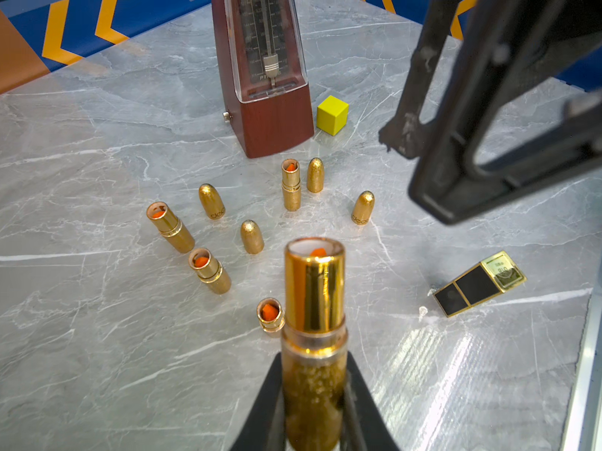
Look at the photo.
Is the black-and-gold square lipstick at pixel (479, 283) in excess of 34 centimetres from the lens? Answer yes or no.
no
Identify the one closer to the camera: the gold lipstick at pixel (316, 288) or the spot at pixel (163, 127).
That's the gold lipstick at pixel (316, 288).
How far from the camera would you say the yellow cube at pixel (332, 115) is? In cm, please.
It's 30.8 centimetres away.
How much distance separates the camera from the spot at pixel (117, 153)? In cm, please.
The spot at pixel (117, 153) sits about 31.7 centimetres away.
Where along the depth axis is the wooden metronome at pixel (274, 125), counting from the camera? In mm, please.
288 millimetres or so.
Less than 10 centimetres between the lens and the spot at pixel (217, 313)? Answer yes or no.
no
